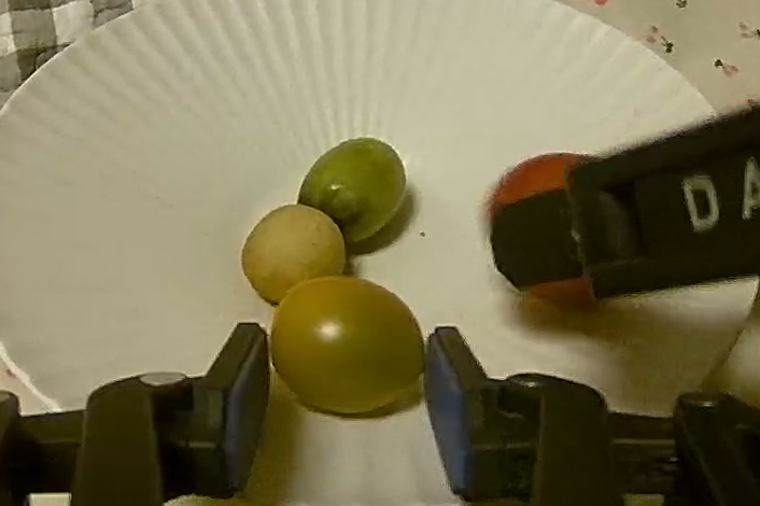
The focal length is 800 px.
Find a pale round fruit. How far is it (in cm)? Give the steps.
Location: (294, 250)
Endpoints: (244, 272), (337, 228)
Size in the image = √((337 - 244)² + (272 - 228)²) = 103 px
True size ≈ 2.6 cm
Depth = focal length · true size / size in the image = 800 · 2.6 / 103 = 20.2 cm
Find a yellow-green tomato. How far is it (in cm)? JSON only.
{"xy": [347, 343], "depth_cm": 14.8}
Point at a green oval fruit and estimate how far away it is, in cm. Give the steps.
Location: (352, 187)
Endpoints: (322, 154), (396, 220)
Size in the image = √((396 - 322)² + (220 - 154)²) = 99 px
True size ≈ 2.8 cm
Depth = focal length · true size / size in the image = 800 · 2.8 / 99 = 22.6 cm
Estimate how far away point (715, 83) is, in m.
0.303
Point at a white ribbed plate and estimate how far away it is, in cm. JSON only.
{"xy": [143, 78], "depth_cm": 24.9}
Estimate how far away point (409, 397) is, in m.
0.162
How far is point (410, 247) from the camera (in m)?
0.229
